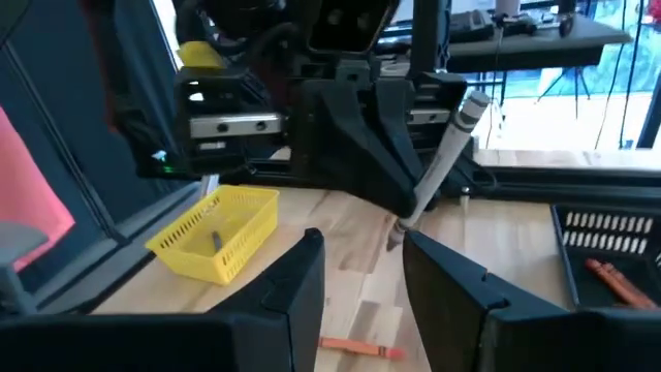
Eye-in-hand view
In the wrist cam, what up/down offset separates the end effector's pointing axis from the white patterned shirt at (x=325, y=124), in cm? not in view
What is the vertical displacement of the held crayon at (x=444, y=166) from the gripper axis in the gripper's frame, in cm? up: 1.7
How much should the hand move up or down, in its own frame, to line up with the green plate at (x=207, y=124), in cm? green plate not visible
